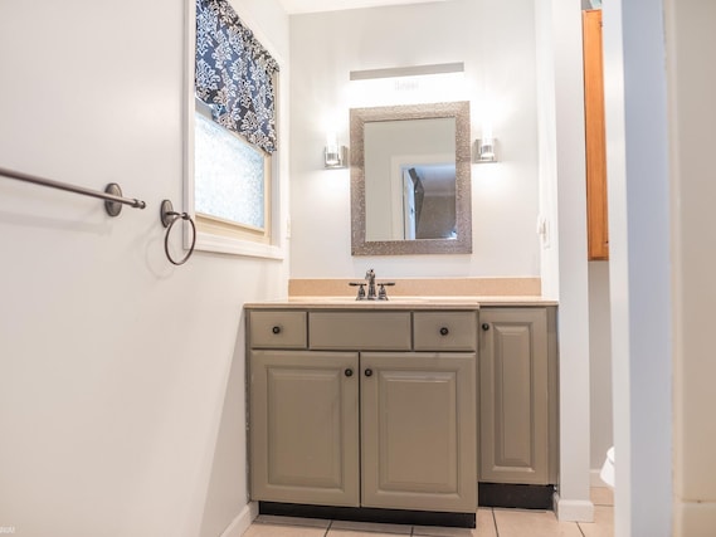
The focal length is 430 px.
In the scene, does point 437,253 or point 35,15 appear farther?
point 437,253

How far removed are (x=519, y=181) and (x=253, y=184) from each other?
137 centimetres

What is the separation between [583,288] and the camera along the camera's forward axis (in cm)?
178

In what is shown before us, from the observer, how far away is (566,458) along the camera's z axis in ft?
5.83

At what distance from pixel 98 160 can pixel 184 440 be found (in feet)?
2.90

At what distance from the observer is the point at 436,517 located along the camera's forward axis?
172 cm

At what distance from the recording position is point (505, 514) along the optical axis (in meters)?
1.82

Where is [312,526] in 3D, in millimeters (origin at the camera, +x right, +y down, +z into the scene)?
(-185, 1062, 1772)

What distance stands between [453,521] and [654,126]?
1.67 metres

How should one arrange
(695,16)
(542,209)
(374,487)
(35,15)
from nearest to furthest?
1. (695,16)
2. (35,15)
3. (374,487)
4. (542,209)

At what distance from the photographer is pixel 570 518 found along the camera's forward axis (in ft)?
5.77

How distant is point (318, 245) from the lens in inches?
96.5

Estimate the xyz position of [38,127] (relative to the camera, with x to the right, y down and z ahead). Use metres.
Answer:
(-0.64, -0.28, 0.89)

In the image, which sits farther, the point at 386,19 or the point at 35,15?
the point at 386,19

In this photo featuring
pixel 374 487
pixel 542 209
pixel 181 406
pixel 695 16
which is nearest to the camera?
pixel 695 16

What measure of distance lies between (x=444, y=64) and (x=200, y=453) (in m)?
2.16

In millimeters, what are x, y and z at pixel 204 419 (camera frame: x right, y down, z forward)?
(-531, 524, 1509)

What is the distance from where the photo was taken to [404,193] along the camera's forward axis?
2.35 metres

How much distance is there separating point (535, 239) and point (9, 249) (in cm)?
212

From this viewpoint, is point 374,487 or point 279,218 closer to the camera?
point 374,487

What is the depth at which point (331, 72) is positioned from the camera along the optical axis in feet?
8.01

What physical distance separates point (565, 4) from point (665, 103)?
5.33ft

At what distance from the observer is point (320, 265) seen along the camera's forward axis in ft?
8.03
